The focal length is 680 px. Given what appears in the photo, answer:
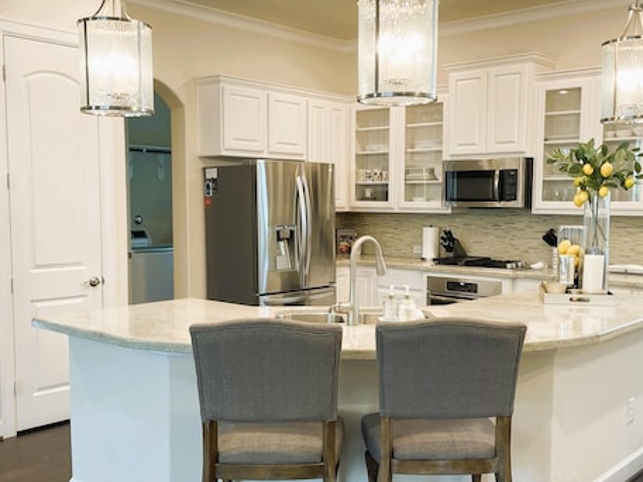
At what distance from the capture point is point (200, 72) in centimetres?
550

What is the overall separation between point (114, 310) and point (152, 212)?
483 centimetres

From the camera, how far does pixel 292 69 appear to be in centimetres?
629

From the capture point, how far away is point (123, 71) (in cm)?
265

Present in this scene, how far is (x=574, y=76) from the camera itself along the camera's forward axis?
494 cm

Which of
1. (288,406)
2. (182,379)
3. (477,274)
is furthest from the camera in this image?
(477,274)

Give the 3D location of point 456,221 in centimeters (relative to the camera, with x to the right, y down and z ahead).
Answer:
(120, -17, 602)

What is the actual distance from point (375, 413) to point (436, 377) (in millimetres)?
526

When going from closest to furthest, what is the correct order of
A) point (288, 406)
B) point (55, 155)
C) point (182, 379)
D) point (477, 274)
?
point (288, 406)
point (182, 379)
point (55, 155)
point (477, 274)

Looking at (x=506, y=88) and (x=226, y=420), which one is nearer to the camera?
(x=226, y=420)

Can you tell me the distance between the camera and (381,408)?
2193 mm

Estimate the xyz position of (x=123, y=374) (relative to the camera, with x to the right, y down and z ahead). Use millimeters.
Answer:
(-819, 552, 2819)

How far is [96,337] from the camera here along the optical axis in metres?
2.62

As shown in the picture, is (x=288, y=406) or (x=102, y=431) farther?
(x=102, y=431)

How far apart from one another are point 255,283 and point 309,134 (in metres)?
1.56

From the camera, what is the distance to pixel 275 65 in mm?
6140

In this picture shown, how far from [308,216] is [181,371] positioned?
2779mm

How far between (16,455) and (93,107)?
2.12 metres

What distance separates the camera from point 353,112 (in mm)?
6305

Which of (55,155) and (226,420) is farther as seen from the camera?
(55,155)

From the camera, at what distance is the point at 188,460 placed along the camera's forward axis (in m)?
2.65

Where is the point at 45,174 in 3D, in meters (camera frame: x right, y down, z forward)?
(-1.66, -0.40, 4.15)

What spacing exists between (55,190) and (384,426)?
285 centimetres
